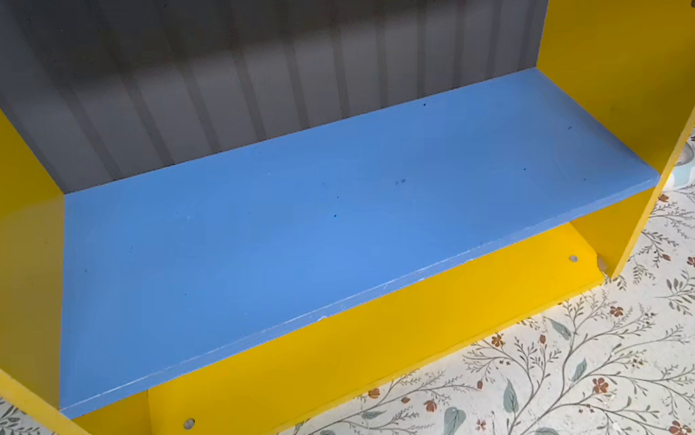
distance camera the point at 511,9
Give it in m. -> Roughly 0.622 m.
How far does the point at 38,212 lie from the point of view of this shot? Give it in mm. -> Roughly 382 mm.
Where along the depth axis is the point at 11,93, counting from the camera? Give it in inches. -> Roughly 20.3 in.
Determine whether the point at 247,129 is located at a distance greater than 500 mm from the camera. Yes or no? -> Yes.
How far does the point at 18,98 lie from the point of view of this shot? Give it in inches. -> Roughly 20.4 in.
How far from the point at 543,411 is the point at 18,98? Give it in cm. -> Roughly 58.0 cm.
